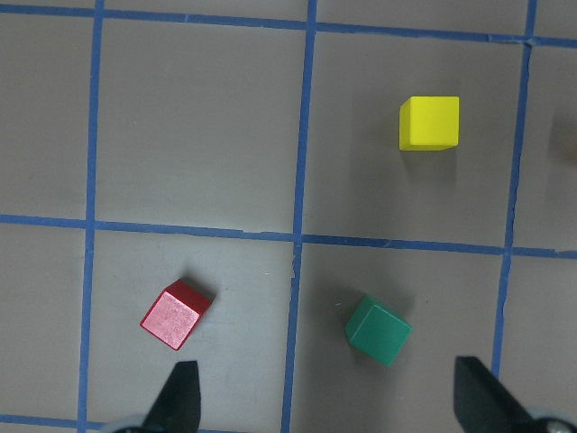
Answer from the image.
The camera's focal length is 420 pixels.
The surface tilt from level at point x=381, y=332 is 1°.
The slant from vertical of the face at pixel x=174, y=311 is 87°.
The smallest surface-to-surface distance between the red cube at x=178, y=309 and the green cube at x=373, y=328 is 6.0 inches.
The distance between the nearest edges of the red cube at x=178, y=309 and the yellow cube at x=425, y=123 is 10.5 inches.
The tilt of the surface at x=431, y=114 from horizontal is 2°.
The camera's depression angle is 87°.
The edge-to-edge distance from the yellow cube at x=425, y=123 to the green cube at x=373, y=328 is 6.3 inches.
